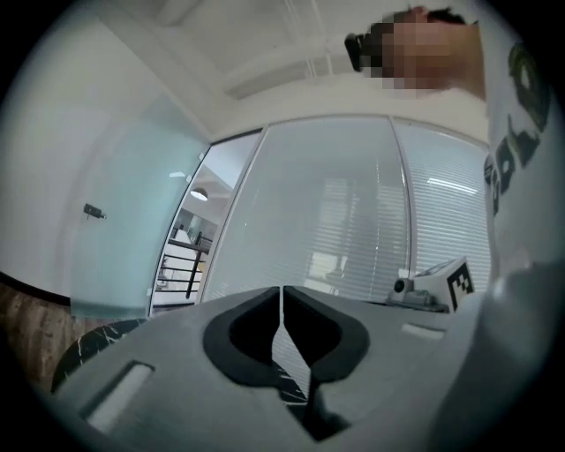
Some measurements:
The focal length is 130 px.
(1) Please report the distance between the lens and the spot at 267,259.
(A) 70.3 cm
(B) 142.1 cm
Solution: A
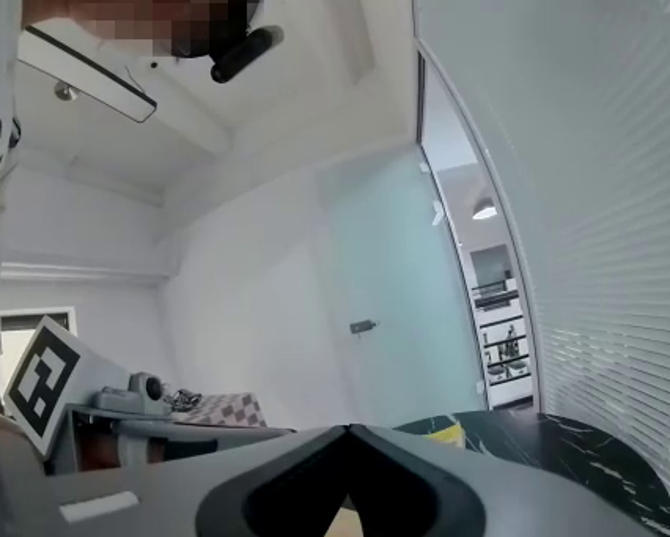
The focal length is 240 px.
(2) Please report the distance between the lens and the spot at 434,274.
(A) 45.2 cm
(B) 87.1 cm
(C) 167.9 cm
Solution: C
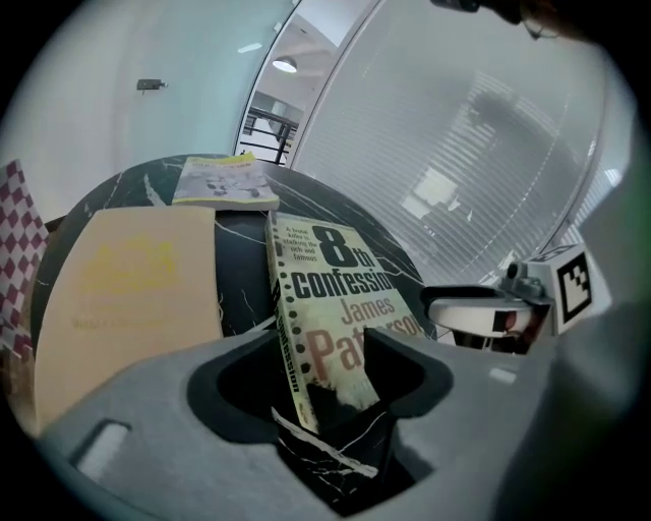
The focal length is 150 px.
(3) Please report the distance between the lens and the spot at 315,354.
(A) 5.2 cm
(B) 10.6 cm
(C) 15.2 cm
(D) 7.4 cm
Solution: B
